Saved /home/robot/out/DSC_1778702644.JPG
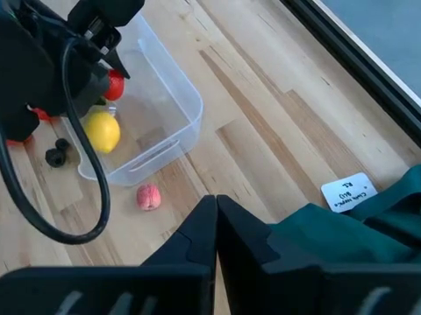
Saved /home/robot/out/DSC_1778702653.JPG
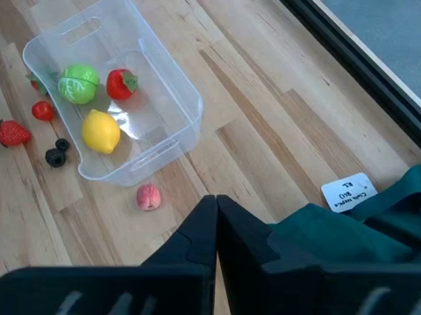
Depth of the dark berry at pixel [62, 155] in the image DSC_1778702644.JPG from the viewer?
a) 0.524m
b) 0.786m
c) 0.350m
c)

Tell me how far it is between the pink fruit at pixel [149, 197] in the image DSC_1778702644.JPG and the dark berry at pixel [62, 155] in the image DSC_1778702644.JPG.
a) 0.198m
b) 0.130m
b)

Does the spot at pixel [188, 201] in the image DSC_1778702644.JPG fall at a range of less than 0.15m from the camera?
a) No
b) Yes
a)

